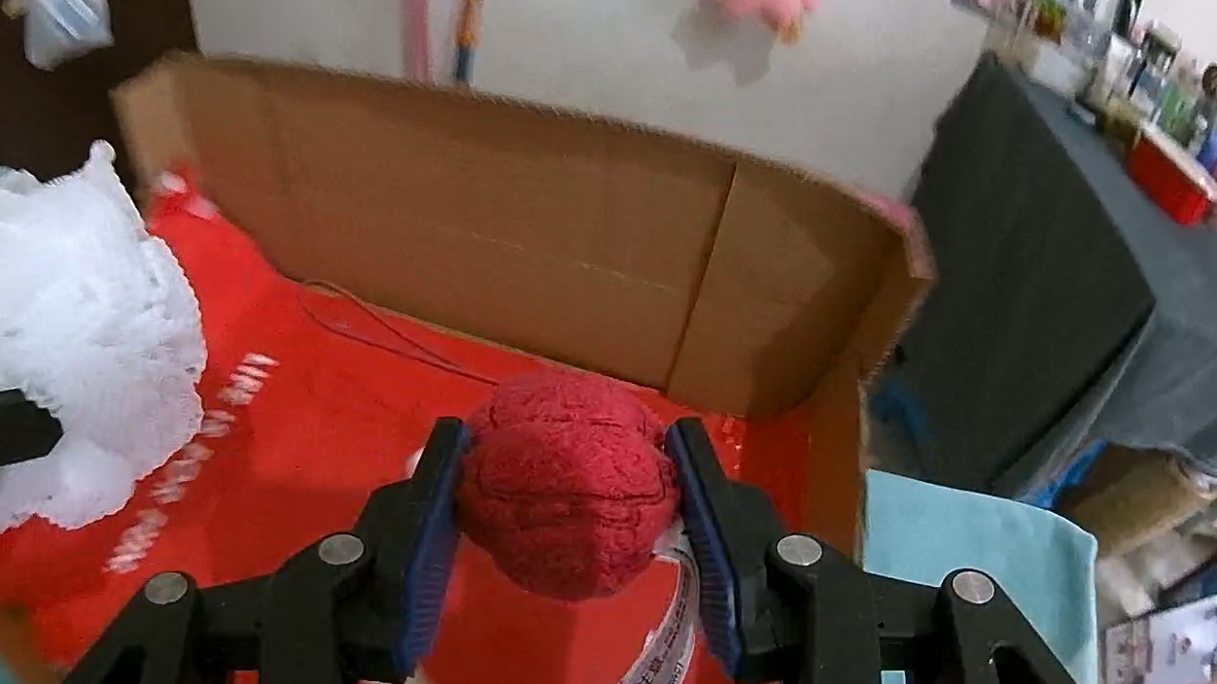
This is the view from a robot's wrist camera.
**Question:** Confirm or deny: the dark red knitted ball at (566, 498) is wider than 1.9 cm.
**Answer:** yes

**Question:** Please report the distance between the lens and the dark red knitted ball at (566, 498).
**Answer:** 8.1 cm

